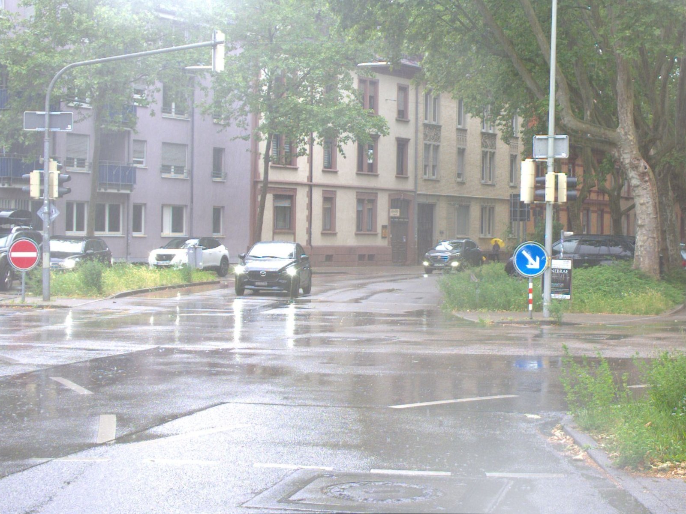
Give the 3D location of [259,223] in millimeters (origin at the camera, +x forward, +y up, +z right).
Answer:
(72784, 1636, -4146)

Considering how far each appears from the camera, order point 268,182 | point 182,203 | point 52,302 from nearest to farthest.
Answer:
point 52,302, point 182,203, point 268,182

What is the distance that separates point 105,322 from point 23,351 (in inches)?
215

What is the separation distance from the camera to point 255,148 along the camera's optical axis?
72.4m

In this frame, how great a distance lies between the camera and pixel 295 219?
76.5m

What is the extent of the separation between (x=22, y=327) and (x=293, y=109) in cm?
3475

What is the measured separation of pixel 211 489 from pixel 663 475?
2.84 meters

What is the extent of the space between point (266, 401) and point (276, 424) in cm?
124

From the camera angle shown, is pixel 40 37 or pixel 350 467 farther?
pixel 40 37

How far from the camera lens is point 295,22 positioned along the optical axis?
209 ft

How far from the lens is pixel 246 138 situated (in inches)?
2825

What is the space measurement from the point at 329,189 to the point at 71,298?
4567 centimetres

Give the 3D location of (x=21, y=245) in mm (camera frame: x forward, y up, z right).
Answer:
(29876, 226, -6523)

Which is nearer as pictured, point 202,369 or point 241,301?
point 202,369

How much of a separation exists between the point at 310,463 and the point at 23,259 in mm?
21525

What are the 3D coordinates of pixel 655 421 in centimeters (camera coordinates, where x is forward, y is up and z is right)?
(1068, -119, 228)

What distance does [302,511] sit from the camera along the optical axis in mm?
7998

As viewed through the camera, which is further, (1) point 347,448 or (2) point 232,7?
(2) point 232,7

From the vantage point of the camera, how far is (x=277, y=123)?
64327mm

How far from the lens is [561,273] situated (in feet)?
97.3

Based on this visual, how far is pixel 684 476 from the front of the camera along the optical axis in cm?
916

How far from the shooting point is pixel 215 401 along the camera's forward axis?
12.5 metres

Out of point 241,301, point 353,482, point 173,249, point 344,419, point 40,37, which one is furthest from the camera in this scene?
point 173,249
